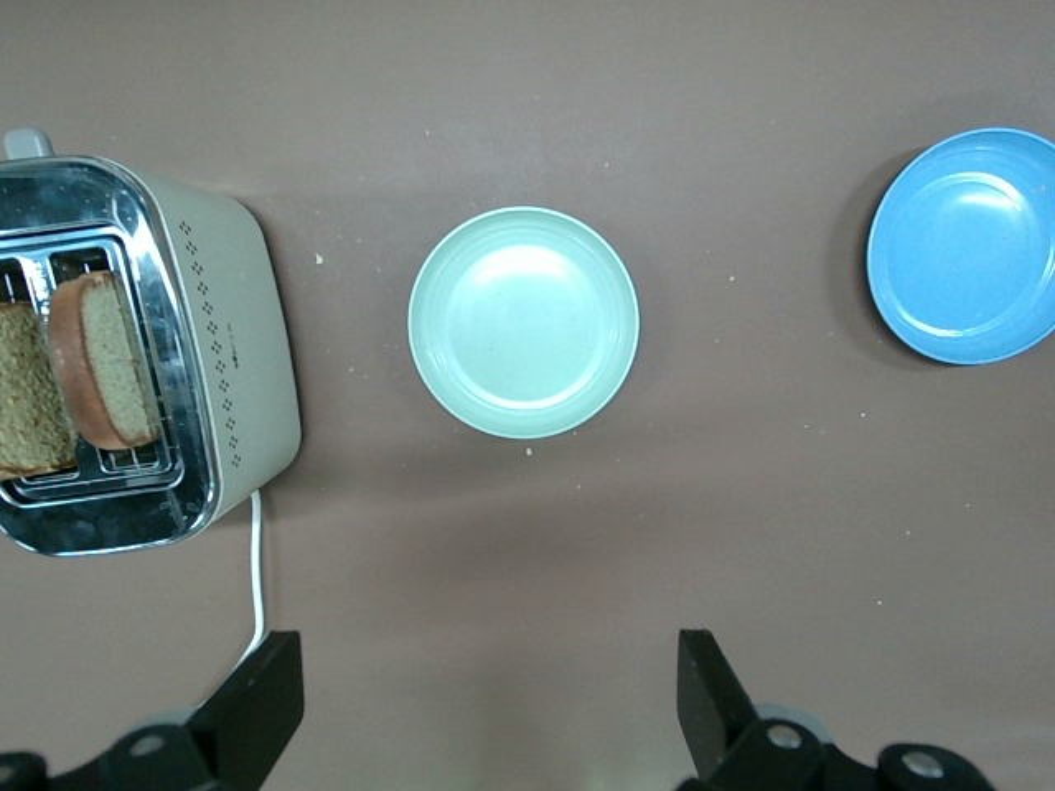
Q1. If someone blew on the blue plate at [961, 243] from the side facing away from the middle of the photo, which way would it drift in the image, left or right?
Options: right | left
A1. left

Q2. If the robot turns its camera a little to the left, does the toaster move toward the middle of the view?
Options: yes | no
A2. yes

